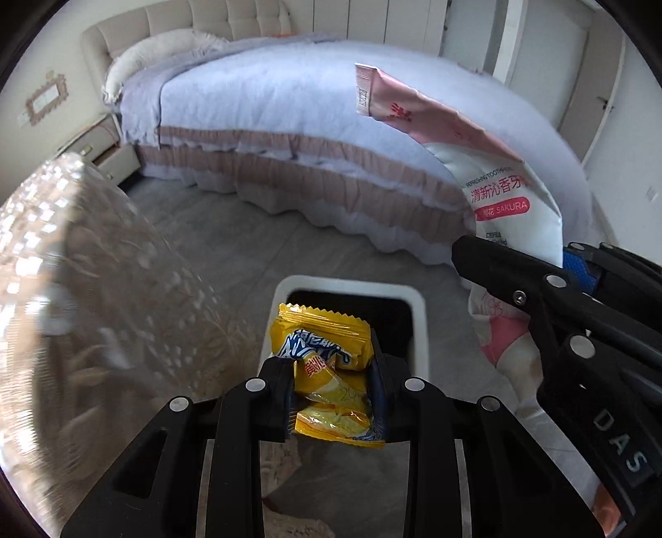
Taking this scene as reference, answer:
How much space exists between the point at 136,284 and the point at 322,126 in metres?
0.501

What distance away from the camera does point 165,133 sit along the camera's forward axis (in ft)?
2.316

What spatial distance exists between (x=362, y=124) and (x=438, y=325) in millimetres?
522

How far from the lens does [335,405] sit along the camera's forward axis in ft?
0.267

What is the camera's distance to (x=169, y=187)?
0.949 metres

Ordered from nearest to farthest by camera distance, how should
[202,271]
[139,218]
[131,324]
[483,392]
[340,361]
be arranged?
1. [340,361]
2. [131,324]
3. [139,218]
4. [483,392]
5. [202,271]

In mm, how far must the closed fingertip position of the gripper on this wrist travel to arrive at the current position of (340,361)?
38

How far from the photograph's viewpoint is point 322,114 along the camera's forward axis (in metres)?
0.483

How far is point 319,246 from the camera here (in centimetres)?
76.4

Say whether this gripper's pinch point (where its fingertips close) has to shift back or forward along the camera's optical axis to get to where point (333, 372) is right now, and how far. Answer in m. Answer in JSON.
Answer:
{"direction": "back", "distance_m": 0.048}

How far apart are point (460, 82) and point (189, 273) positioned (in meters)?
0.819

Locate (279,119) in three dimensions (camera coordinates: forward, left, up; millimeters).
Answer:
(531, 129, 388)

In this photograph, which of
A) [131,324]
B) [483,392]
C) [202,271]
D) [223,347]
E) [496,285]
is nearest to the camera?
[496,285]

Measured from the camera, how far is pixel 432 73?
51.7 centimetres

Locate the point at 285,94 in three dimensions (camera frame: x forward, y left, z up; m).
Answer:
(0.476, 0.108, 0.427)

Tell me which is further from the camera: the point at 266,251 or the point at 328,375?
the point at 266,251

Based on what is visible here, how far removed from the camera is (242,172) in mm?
740

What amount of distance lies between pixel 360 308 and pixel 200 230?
0.688 metres

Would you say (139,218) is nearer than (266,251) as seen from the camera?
Yes

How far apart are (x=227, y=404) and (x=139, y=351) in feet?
0.430

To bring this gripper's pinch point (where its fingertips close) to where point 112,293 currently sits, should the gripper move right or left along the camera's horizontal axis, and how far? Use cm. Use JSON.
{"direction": "left", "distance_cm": 14.3}

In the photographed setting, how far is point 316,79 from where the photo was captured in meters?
0.435

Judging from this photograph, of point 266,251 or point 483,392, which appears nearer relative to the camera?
point 483,392

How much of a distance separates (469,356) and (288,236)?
2.086 feet

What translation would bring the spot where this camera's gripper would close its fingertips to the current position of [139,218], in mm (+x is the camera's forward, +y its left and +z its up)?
(50, 177, 89)

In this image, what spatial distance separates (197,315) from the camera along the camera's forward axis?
0.274 m

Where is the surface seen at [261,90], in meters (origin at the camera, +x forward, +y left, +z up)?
(0.488, 0.175, 0.461)
